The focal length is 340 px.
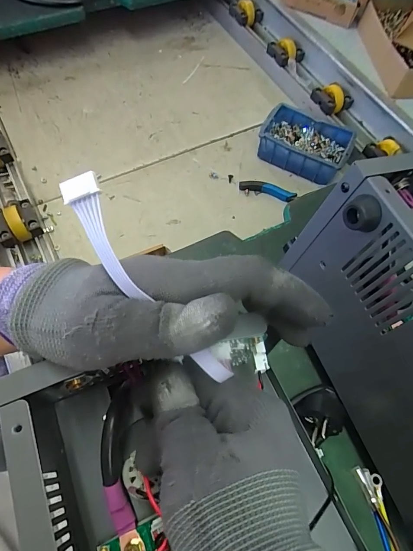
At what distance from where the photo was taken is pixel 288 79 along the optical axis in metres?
0.656

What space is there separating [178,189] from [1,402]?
44.1 cm

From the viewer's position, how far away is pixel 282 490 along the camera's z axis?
0.144 m

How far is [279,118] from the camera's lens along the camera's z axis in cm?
59.5

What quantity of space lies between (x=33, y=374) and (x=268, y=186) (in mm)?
460

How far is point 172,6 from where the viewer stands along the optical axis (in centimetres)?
74.5

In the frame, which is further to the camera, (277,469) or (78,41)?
(78,41)

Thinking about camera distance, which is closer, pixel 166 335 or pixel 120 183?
pixel 166 335

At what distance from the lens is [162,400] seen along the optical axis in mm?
183

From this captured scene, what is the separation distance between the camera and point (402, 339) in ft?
0.914

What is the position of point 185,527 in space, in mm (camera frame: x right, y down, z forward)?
(-8, 100, 135)

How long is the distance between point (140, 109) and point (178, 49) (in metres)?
0.207

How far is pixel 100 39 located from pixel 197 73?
214 millimetres

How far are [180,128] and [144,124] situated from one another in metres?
0.066

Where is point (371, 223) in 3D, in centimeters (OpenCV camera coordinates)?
(11.6, -3.7, 23.8)

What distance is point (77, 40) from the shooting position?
67.7 centimetres

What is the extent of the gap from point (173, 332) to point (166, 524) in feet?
0.256

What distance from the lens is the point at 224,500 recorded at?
0.446 ft

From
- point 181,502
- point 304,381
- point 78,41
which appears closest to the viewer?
point 181,502

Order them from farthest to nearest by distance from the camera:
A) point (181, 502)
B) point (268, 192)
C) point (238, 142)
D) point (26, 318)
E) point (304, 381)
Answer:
1. point (238, 142)
2. point (268, 192)
3. point (304, 381)
4. point (26, 318)
5. point (181, 502)

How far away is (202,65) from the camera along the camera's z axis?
698mm

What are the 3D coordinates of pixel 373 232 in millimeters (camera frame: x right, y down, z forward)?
(119, -31, 241)

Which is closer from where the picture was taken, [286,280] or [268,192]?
[286,280]
